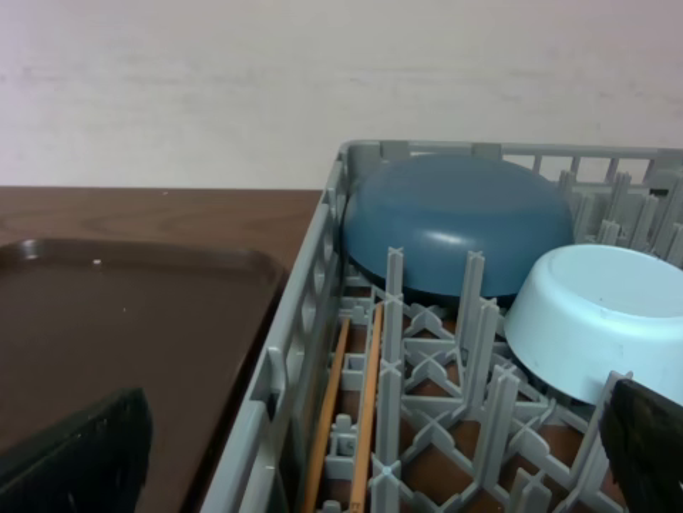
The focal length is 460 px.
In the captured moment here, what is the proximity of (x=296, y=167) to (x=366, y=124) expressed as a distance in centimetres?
10.8

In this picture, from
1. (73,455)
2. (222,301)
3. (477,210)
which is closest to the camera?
(73,455)

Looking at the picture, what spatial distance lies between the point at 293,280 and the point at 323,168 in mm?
372

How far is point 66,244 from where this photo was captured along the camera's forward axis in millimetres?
486

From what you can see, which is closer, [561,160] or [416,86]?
[561,160]

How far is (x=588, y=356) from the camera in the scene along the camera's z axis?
235 mm

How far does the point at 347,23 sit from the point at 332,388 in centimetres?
41.8

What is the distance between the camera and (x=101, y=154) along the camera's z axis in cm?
62.5

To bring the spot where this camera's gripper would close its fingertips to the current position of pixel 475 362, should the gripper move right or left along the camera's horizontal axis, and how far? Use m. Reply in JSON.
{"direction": "right", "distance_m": 0.074}

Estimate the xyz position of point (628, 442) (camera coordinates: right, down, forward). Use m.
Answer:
(0.046, 0.030, 0.071)

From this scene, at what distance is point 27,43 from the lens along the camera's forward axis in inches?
22.20

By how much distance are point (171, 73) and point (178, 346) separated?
1.198ft

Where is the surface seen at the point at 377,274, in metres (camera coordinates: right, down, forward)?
(0.028, 0.013, 0.349)

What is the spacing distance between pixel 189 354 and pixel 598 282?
28.3 centimetres

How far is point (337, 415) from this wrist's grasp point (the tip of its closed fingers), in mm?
191

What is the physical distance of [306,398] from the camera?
25.1 centimetres

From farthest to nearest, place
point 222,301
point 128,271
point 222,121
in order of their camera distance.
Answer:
point 222,121, point 128,271, point 222,301

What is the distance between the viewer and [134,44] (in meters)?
0.554

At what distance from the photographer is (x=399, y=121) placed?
572 millimetres

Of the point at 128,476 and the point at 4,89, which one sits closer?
the point at 128,476

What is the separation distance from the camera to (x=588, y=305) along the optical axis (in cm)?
23.6

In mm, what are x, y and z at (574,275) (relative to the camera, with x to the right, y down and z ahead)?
(136, 11, 261)

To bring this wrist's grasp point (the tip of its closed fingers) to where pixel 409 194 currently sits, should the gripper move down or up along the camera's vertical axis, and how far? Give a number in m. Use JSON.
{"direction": "up", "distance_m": 0.083}

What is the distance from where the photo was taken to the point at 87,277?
0.447m

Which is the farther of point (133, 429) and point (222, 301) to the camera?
point (222, 301)

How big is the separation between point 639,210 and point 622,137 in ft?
0.488

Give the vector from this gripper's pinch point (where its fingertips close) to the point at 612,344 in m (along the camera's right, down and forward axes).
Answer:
(0.133, 0.010, 0.133)
